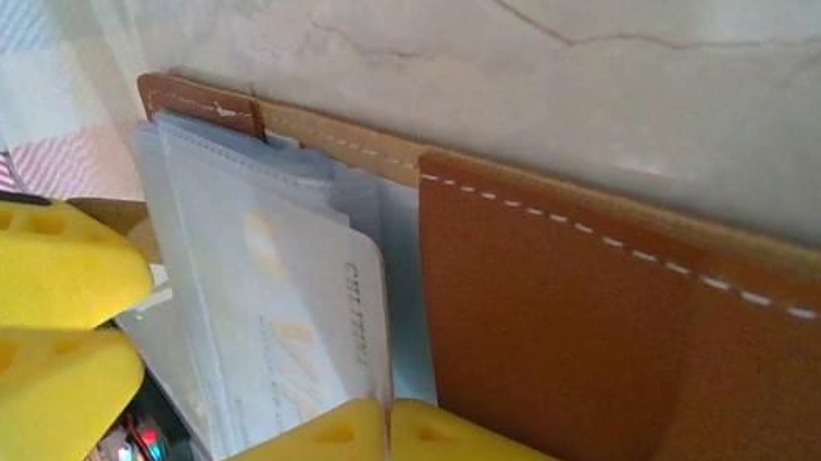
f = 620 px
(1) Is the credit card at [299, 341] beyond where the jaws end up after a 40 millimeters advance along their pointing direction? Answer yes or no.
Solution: no
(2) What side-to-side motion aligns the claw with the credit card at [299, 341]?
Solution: 1.5 centimeters left
